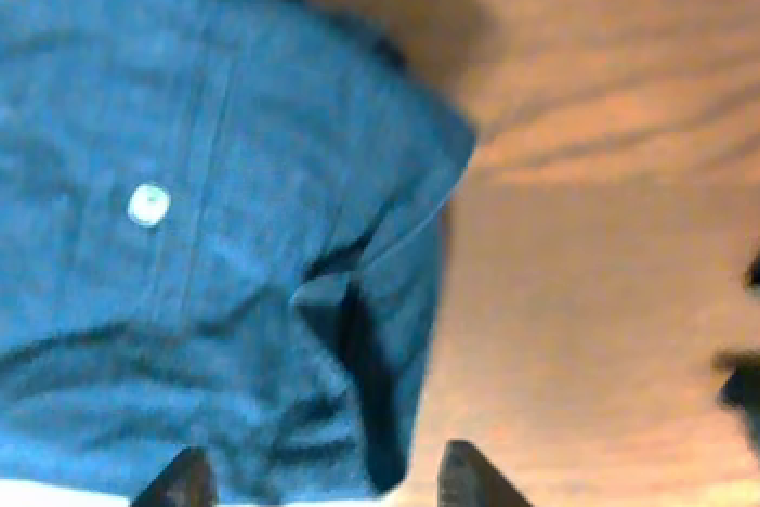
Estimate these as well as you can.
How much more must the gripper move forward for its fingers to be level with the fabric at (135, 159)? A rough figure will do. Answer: approx. 0.19 m
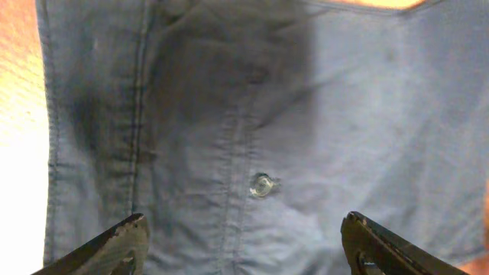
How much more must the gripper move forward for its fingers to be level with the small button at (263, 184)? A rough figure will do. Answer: approx. 0.09 m
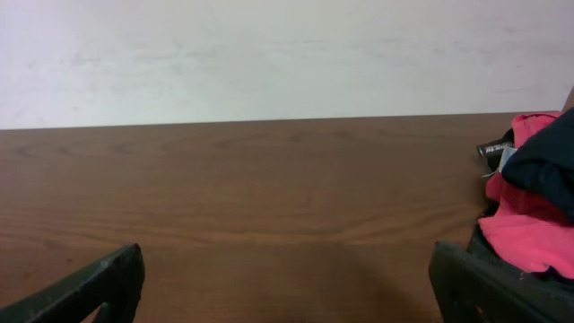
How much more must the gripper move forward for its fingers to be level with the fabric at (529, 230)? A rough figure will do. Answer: approx. 0.16 m
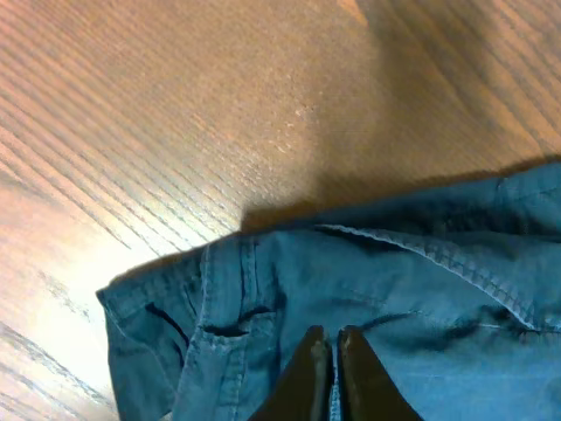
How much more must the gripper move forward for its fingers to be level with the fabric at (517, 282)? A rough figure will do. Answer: approx. 0.09 m
